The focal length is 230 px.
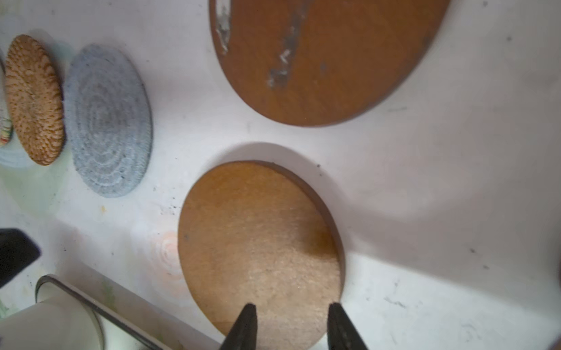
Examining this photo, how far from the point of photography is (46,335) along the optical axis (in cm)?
20.4

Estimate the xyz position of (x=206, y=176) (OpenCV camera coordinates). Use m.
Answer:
(-0.043, 0.002, 0.136)

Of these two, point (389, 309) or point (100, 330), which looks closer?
point (389, 309)

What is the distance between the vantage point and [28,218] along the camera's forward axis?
28.3cm

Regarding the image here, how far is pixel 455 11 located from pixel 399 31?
0.024 metres

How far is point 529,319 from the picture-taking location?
0.084 meters

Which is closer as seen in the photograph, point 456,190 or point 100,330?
point 456,190

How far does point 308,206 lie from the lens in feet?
0.357

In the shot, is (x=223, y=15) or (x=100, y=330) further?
(x=100, y=330)

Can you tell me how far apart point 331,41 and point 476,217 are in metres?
0.091

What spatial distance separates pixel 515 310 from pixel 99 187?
27.2cm

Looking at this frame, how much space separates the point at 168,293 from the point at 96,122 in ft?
0.450

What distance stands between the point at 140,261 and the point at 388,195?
199 millimetres

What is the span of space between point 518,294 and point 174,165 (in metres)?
0.192

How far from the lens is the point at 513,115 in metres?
0.081

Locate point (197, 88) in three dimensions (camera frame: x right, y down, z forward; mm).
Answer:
(-50, -49, 145)

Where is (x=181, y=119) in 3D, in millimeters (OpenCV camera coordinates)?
(-64, -33, 154)

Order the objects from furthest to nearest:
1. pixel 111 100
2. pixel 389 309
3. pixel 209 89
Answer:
pixel 111 100, pixel 209 89, pixel 389 309

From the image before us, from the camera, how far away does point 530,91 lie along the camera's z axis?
79 millimetres

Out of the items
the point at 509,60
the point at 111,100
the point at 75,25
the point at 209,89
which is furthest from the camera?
the point at 75,25

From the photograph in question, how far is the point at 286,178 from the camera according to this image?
4.44 inches

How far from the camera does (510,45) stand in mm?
80

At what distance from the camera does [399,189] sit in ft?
0.329
